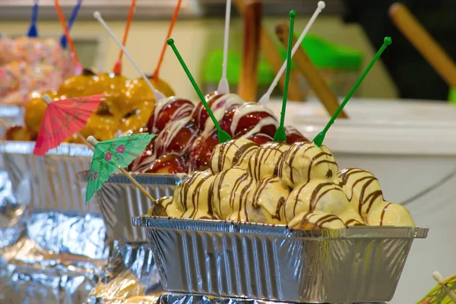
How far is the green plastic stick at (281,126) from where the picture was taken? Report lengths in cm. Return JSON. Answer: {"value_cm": 70.3}
